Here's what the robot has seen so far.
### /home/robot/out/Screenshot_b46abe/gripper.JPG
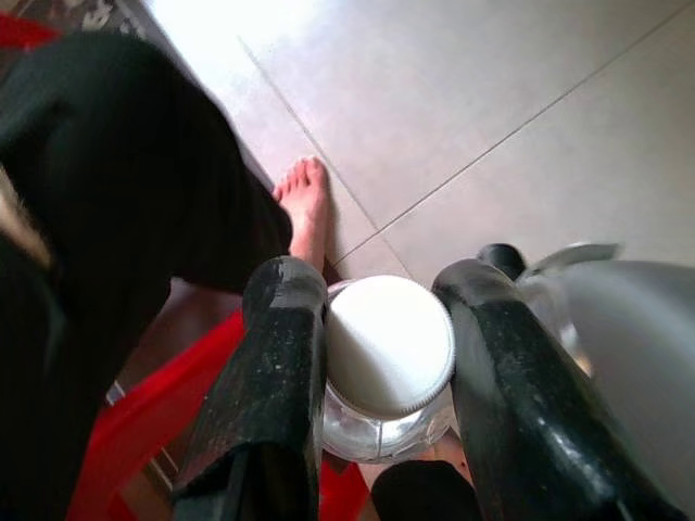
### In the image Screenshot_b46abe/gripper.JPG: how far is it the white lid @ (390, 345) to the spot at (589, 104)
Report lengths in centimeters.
64.6 cm

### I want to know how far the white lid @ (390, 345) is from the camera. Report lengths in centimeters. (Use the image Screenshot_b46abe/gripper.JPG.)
8.4 cm

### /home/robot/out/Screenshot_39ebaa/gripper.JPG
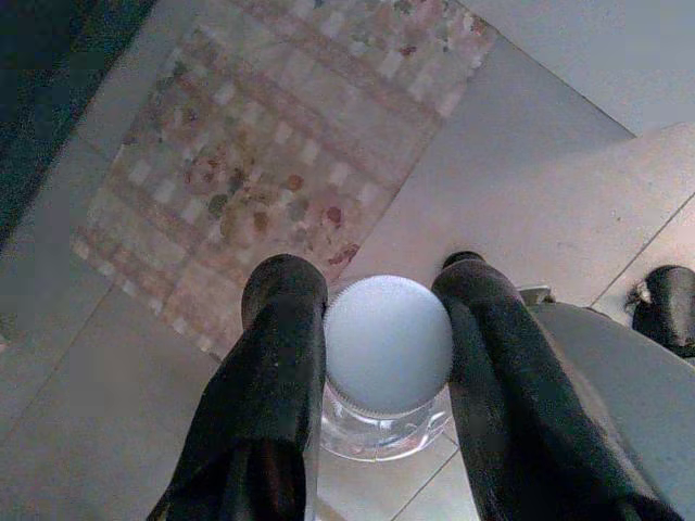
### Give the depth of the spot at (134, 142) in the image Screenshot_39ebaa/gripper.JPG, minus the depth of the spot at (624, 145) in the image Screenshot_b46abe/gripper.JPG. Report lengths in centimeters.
11.1 cm

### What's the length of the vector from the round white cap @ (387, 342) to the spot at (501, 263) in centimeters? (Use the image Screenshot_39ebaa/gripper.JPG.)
59.0 cm

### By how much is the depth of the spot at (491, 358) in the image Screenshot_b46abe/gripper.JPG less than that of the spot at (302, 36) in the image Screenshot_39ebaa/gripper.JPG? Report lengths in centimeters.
58.5 cm

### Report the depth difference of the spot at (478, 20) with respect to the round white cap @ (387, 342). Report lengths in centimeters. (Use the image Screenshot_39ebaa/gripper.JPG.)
52.1 cm

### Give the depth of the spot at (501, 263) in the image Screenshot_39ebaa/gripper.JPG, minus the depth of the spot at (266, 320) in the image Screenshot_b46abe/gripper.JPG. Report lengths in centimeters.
56.9 cm

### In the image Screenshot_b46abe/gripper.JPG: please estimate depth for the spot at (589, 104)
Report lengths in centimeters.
59.8 cm

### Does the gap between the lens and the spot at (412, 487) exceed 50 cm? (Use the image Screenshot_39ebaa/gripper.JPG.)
Yes

